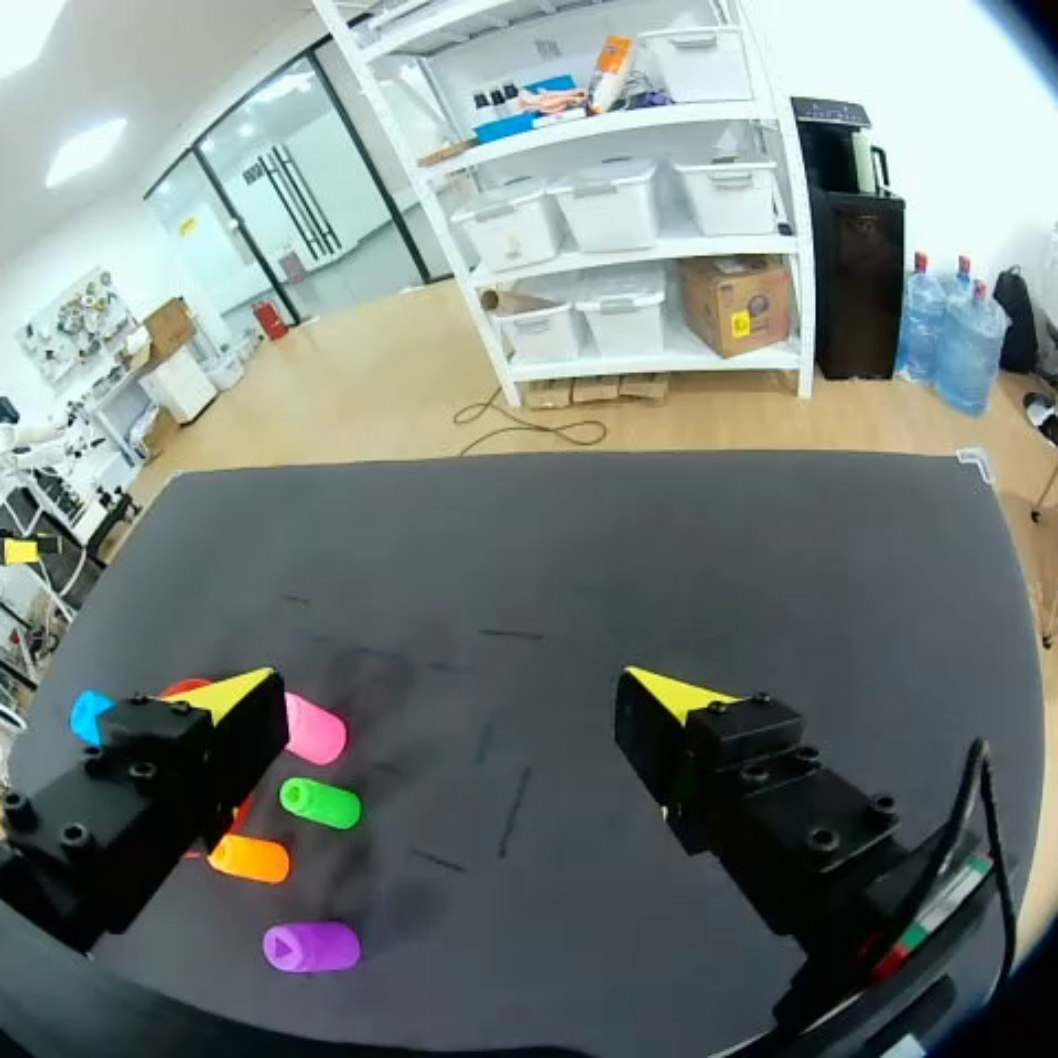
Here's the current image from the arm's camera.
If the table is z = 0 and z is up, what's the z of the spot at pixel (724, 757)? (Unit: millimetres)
193 mm.

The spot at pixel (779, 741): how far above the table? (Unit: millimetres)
189 mm.

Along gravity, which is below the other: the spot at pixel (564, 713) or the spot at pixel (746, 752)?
The spot at pixel (564, 713).

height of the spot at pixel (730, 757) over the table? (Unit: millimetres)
193 mm.

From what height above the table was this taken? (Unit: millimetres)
277 mm.

